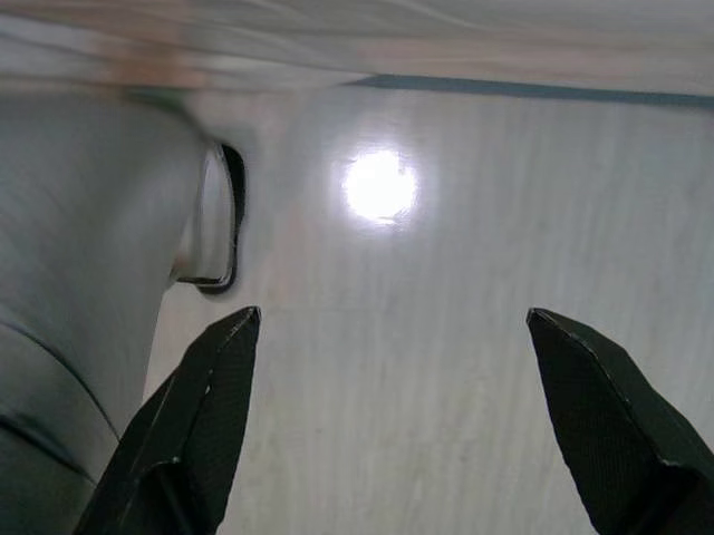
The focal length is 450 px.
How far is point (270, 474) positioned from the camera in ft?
2.302

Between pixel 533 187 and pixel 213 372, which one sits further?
pixel 533 187

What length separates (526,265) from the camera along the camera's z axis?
25.16 inches

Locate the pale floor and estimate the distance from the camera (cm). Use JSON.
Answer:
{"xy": [447, 334], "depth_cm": 66.2}

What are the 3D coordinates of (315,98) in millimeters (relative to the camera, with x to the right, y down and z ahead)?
(-52, -197, 549)

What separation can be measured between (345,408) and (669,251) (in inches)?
21.29

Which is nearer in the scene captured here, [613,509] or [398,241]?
[613,509]

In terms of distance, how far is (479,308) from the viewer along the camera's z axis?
2.143 ft

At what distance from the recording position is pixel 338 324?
64.4 centimetres

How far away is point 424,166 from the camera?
59.1cm

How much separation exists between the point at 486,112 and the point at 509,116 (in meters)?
0.032

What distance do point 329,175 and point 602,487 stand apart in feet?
1.737

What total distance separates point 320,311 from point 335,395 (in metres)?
0.138

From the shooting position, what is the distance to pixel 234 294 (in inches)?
23.99

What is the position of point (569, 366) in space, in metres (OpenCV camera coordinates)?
(0.044, 0.022, 0.093)

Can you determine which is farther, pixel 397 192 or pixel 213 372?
pixel 397 192

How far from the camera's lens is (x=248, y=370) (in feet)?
0.335

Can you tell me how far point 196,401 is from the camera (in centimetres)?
7.5
